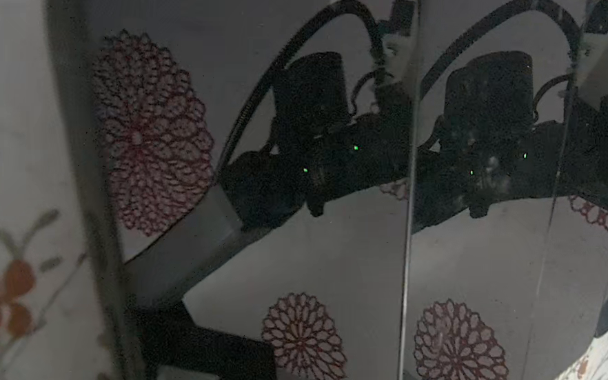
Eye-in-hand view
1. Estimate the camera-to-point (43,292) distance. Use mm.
About 74 millimeters
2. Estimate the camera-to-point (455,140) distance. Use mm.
About 113 millimeters
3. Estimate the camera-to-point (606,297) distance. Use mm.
About 216 millimeters
